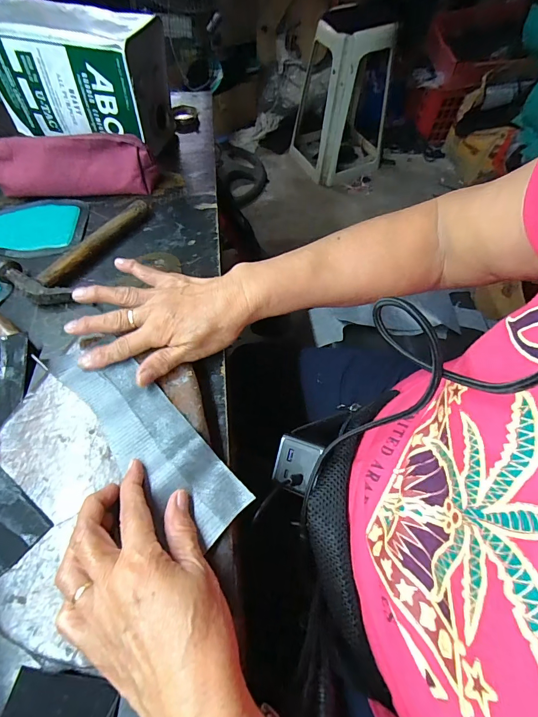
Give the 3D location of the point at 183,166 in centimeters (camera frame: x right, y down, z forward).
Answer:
(-13.4, -30.0, 53.0)

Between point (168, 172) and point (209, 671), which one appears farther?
point (168, 172)

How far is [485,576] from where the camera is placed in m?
0.18

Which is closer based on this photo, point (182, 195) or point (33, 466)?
point (33, 466)

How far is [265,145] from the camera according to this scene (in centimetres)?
181.0

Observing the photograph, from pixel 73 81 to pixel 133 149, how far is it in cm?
12.3

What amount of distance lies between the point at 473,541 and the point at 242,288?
0.24m

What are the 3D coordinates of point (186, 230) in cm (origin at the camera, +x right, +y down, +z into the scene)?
(-10.9, -17.0, 45.7)

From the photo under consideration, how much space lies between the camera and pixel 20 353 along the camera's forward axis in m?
0.35

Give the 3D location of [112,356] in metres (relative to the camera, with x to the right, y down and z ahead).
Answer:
(-0.148, -0.003, 0.331)

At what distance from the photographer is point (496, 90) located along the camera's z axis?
1408 millimetres

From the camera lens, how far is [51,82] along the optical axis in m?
0.45

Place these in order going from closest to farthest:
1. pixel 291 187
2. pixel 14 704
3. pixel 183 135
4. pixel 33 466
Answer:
pixel 14 704
pixel 33 466
pixel 183 135
pixel 291 187

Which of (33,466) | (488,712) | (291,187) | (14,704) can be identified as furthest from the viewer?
(291,187)

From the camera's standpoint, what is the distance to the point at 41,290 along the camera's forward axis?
0.37 m

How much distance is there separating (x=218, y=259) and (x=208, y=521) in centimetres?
29.0

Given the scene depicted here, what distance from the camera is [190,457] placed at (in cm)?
29.4

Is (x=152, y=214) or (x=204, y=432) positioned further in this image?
(x=152, y=214)

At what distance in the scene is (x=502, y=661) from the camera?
6.36 inches

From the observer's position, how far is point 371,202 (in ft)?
5.17

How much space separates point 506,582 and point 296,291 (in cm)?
23.5

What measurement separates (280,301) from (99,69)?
1.312 feet

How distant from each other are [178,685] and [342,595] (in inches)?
5.92
